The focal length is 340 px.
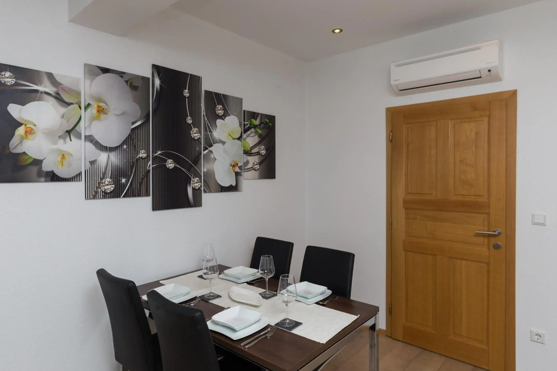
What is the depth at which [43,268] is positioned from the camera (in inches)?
74.7

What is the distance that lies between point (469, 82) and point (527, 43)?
1.44ft

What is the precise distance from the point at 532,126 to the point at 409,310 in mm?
1815

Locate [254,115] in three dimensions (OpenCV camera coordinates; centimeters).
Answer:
(-22, -65, 317)

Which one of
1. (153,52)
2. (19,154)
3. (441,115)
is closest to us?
(19,154)

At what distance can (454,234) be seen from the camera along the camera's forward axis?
9.27ft

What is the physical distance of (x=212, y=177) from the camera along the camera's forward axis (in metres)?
2.79

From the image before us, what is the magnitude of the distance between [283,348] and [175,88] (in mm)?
1937

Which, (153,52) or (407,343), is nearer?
(153,52)

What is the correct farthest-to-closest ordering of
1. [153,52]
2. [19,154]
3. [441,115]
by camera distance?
[441,115] > [153,52] > [19,154]

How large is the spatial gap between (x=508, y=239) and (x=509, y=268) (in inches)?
8.7

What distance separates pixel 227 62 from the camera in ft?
9.61

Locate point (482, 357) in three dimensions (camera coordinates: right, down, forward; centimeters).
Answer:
(162, 136, 267)

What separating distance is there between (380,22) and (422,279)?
2.23 metres

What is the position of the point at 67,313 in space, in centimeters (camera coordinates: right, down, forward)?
(-124, 76, 199)

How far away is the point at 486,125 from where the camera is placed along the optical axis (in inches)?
104

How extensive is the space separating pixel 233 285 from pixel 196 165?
3.22 feet

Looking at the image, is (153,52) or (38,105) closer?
(38,105)

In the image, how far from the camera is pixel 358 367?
2665mm

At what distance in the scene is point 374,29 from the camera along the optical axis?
2909mm

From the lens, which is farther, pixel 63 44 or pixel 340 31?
pixel 340 31

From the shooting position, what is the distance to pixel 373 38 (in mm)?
3095

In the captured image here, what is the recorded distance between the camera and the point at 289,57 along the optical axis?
358cm
